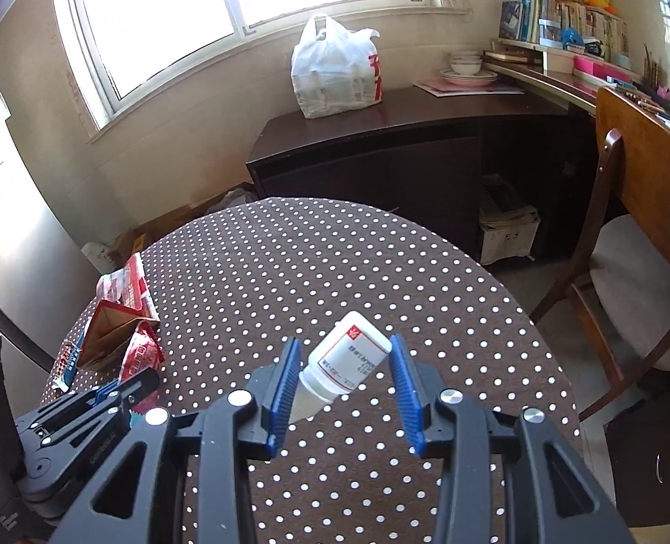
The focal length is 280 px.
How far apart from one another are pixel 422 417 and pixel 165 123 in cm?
120.6

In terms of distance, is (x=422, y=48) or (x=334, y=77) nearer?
(x=334, y=77)

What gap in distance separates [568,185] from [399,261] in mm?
873

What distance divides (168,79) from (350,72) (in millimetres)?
695

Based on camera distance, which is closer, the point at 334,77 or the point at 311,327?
the point at 311,327

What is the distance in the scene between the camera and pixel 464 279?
0.588ft

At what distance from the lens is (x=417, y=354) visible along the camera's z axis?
0.15 metres

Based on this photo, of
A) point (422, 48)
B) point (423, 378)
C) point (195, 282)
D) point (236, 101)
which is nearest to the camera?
point (423, 378)

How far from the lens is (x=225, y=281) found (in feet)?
0.79

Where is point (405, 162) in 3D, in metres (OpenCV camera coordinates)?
(0.163, -0.257, 0.615)

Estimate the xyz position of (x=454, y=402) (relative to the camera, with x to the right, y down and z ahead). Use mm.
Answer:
(34, 38, 70)

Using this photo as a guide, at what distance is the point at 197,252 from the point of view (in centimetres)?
29.0

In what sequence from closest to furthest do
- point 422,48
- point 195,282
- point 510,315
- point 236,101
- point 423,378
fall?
point 423,378, point 510,315, point 195,282, point 422,48, point 236,101

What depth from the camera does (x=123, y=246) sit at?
1.06 m

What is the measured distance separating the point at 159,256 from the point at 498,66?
1008mm

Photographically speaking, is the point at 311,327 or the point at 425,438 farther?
the point at 311,327

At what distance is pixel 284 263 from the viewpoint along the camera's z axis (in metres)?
0.24

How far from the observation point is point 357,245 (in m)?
0.23

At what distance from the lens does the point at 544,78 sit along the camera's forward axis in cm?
43.6

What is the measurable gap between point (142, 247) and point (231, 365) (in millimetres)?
1195

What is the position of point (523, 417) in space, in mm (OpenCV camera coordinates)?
(53, 41, 59)

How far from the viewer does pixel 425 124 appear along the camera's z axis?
1.827 feet

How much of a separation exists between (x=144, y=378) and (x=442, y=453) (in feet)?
0.62
